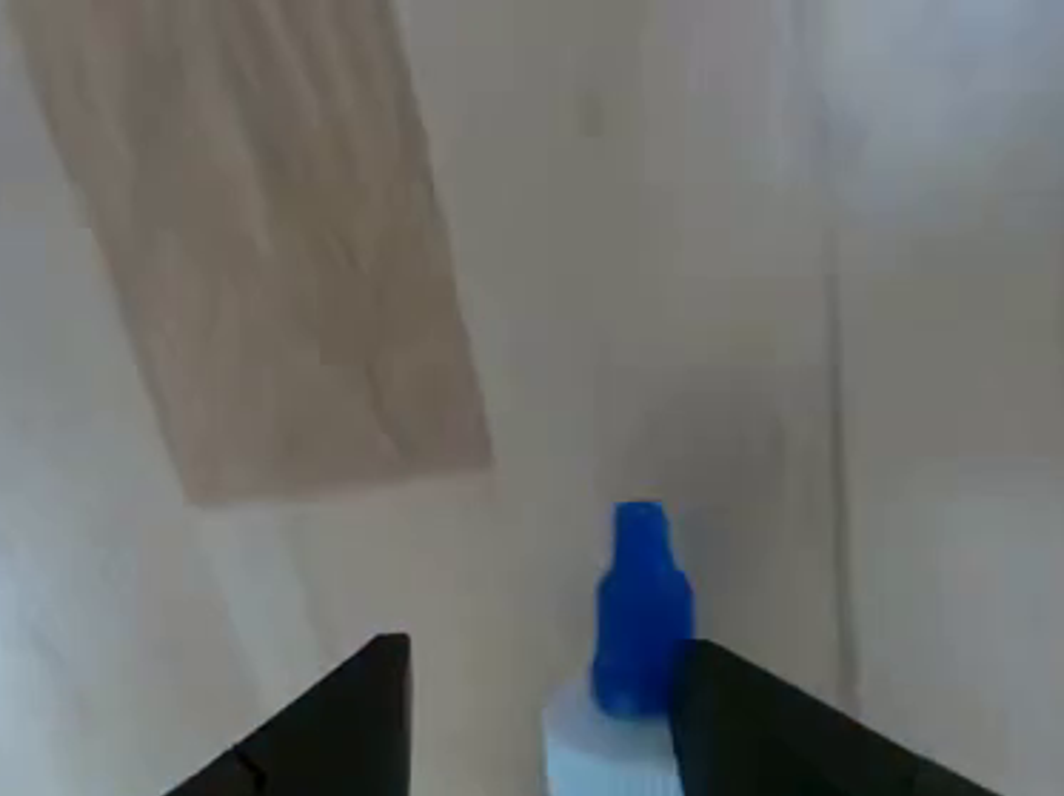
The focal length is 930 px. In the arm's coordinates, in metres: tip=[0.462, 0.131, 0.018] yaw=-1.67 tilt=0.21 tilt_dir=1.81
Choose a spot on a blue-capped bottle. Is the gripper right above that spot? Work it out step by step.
Blue-capped bottle: at (628, 751)
Going straight down, the gripper lands at: (570, 571)
Error right in the image ≈ 0.010 m
Error up in the image ≈ -0.007 m
Image right, in the arm's axes = (cos(yaw), sin(yaw)) = (cos(-1.67), sin(-1.67)) = (-0.099, -0.995)
Image up, in the arm's axes = (-sin(yaw), cos(yaw)) = (0.995, -0.099)
Move = error right × image right + error up × image up = 0.010 × (-0.099, -0.995) + (-0.007) × (0.995, -0.099) = (-0.008, -0.009) m
New position = tip + move = (0.462, 0.131) + (-0.008, -0.009) = (0.454, 0.122) m
Length of the move = √((-0.008)² + (-0.009)²) = 0.012 m
Lined up (within 0.02 m)? 0.012 < 0.02, so yes
